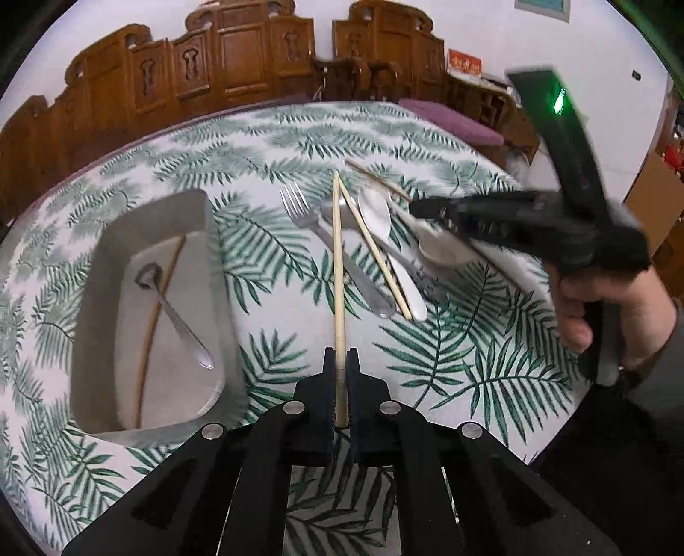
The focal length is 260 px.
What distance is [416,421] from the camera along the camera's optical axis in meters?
0.068

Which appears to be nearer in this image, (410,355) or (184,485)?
(184,485)

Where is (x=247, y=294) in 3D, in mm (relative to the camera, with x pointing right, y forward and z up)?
(-77, 208, -2)

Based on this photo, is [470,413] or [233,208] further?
[233,208]

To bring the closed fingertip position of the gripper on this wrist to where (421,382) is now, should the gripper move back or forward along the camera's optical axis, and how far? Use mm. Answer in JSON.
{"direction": "forward", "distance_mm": 42}

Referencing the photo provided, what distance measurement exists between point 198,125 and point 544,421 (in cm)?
81.3

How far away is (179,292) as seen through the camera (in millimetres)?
200

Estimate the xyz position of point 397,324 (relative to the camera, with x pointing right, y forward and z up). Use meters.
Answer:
(0.044, 0.200, -0.026)

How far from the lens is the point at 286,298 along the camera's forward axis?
208 millimetres

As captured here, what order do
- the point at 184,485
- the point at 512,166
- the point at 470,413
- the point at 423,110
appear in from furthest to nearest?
the point at 512,166
the point at 423,110
the point at 470,413
the point at 184,485

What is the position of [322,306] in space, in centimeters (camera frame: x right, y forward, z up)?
(-1.5, 20.6, -1.2)

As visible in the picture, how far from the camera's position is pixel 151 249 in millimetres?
228

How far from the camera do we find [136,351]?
6.42 inches

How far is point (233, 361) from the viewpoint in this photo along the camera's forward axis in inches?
5.75

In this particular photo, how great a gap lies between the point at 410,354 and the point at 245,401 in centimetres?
12.0

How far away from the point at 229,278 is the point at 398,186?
0.239 m

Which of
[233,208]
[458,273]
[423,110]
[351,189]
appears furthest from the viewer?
[423,110]

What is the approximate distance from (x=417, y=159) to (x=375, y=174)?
4.12 inches

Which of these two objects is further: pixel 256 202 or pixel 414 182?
pixel 414 182

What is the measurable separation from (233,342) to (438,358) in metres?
0.148

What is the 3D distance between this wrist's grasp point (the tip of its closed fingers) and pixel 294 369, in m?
0.057

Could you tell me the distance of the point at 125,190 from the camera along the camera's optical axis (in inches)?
12.32

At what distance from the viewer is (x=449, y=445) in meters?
0.063

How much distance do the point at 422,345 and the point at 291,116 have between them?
22.24 inches

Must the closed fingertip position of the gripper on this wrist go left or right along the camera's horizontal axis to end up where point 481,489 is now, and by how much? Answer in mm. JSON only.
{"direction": "right", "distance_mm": 32}

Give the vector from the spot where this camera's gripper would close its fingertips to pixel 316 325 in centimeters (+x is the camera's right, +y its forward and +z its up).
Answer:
(-1.9, 6.5, 0.9)

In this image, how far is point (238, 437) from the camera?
0.067 m
